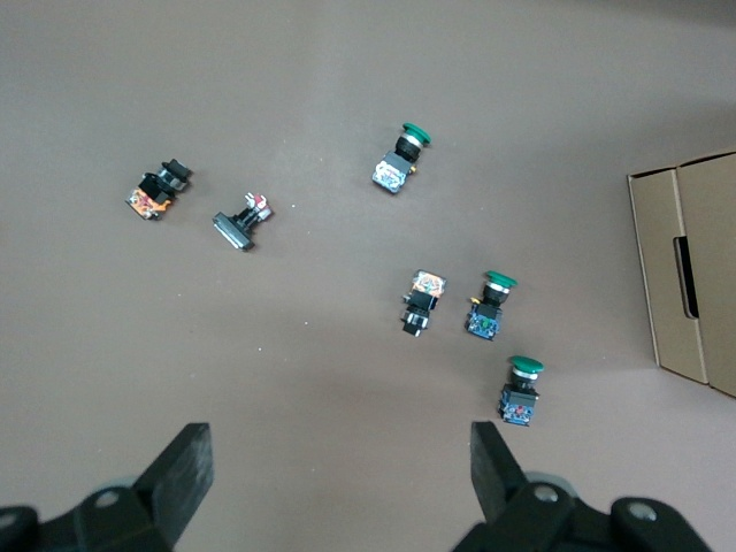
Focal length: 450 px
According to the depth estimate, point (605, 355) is 54 cm from the camera.
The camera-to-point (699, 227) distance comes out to 43 cm.
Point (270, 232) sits 54 cm from the camera.
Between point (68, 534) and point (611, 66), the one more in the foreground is point (68, 534).
